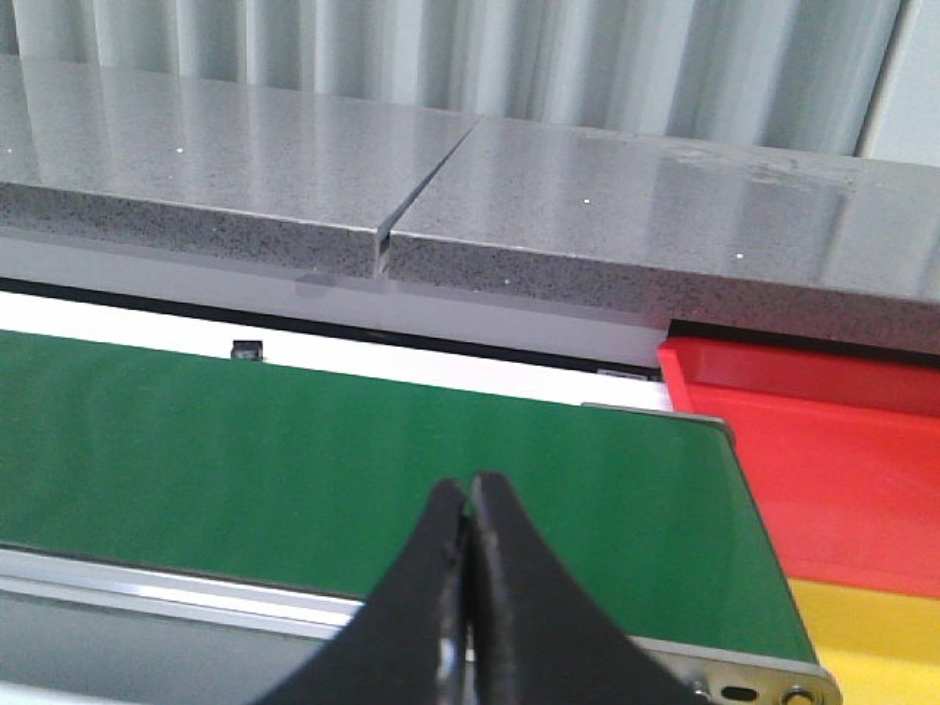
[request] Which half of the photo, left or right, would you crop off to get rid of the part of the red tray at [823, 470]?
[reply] right
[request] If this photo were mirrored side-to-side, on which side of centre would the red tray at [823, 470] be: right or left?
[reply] left
